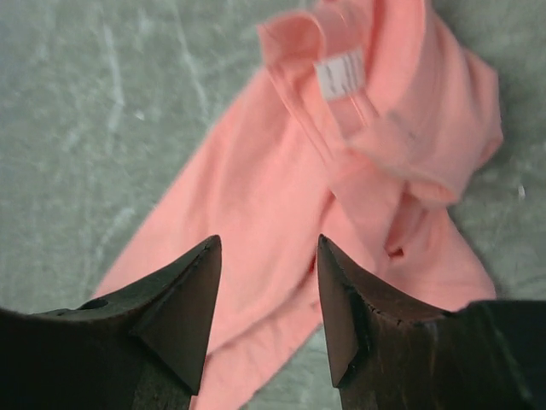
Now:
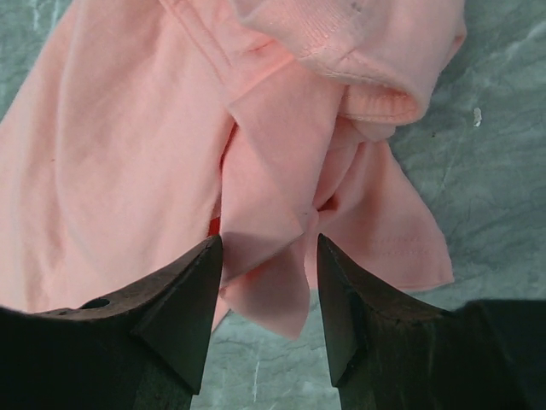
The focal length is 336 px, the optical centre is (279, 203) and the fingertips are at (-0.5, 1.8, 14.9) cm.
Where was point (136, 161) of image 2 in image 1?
[264, 212]
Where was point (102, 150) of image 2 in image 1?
[243, 203]
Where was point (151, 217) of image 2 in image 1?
[270, 251]
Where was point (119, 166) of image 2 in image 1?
[252, 214]
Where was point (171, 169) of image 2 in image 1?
[287, 220]
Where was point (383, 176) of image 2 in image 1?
[441, 234]
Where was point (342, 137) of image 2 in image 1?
[408, 206]
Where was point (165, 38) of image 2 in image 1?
[288, 133]
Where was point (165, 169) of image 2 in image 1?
[284, 220]
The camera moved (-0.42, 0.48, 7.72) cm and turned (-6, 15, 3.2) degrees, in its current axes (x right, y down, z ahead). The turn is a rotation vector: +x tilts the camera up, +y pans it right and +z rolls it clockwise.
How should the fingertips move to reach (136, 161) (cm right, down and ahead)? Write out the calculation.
In image 1: (264, 212)
Lens distortion: small
Corrected for the turn = (264, 212) rotated by (6, -15, -3.2) degrees = (172, 180)
Disparity in x = 172 - 136 = 36 px
Pixels from centre = 172 - 279 = -107 px
Depth = (focal length * move right - pixels from centre * move ahead) / disparity = (336 * (-0.42) - (-107) * 7.72) / 36 = (-141.12 - (-826.04)) / 36 = 684.92 / 36 = 19.0 cm
Right of the camera = (x - centre x) * depth / focal length = (136 - 279) * 19.0 / 336 = -8.1 cm
Down from the camera = (y - centre y) * depth / focal length = (161 - 203) * 19.0 / 336 = -2.4 cm
From the fingertips = (right, down, depth) - fingertips = (-8.1, -2.4, 19.0) - (-0.5, 1.8, 14.9) = (-7.6, -4.2, 4.1) cm
If I closed now, would that point be between the fingertips? no
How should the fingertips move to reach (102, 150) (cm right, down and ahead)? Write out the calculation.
In image 1: (243, 203)
Lens distortion: small
Corrected for the turn = (243, 203) rotated by (6, -15, -3.2) degrees = (148, 171)
Disparity in x = 148 - 102 = 46 px
Pixels from centre = 148 - 279 = -131 px
Depth = (focal length * move right - pixels from centre * move ahead) / disparity = (336 * (-0.42) - (-131) * 7.72) / 46 = (-141.12 - (-1011.32)) / 46 = 870.2 / 46 = 18.9 cm
Right of the camera = (x - centre x) * depth / focal length = (102 - 279) * 18.9 / 336 = -10.0 cm
Down from the camera = (y - centre y) * depth / focal length = (150 - 203) * 18.9 / 336 = -3.0 cm
From the fingertips = (right, down, depth) - fingertips = (-10.0, -3.0, 18.9) - (-0.5, 1.8, 14.9) = (-9.5, -4.8, 4.0) cm
If I closed now, would that point be between the fingertips? no
